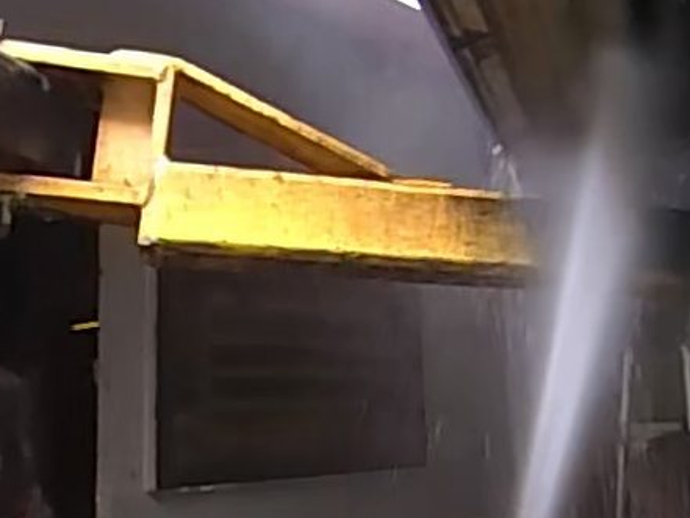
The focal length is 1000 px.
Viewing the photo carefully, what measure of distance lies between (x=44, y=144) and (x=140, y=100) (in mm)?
93

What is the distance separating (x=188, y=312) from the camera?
2824 mm

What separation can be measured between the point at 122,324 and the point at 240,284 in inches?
13.05

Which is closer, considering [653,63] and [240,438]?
[653,63]

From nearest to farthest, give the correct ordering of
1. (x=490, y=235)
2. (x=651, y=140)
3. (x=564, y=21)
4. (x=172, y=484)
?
(x=564, y=21) → (x=490, y=235) → (x=651, y=140) → (x=172, y=484)

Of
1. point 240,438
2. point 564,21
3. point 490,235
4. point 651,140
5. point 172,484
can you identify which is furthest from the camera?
point 240,438

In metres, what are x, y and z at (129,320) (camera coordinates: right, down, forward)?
(-0.563, 0.160, 2.719)

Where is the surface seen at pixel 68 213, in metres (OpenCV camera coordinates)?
(-0.245, -0.040, 0.927)

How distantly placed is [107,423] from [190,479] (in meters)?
0.256

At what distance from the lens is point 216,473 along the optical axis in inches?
108.20

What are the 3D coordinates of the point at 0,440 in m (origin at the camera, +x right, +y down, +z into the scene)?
(-0.325, 0.172, 0.996)

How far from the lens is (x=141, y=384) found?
2.640 meters

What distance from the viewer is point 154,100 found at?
3.078ft

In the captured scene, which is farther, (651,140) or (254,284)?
(254,284)

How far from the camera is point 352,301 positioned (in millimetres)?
2841

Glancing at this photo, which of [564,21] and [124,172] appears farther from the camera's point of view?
[124,172]

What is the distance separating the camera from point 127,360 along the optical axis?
8.671ft

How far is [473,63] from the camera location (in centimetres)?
89.3

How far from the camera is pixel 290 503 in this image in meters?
2.699

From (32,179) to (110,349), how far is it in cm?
182.8

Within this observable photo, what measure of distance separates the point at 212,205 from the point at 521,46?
310mm

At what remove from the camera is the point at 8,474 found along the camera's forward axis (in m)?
1.006

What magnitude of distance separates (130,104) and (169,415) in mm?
1807
